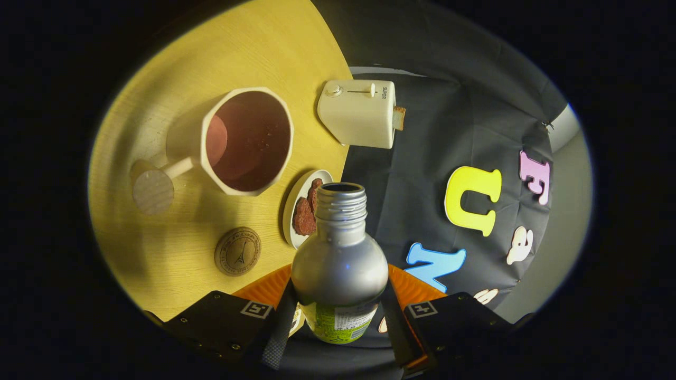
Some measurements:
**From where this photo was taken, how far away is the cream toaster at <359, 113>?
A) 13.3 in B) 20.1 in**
A)

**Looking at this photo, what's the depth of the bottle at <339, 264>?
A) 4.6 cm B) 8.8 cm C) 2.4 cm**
B)

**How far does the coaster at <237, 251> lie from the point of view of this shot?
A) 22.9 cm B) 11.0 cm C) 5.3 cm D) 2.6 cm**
A)

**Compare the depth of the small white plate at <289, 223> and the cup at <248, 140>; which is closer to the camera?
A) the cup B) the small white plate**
A)

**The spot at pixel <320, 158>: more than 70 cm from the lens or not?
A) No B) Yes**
A)

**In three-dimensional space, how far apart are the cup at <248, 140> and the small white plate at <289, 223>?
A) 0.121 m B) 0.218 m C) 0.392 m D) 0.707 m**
B)

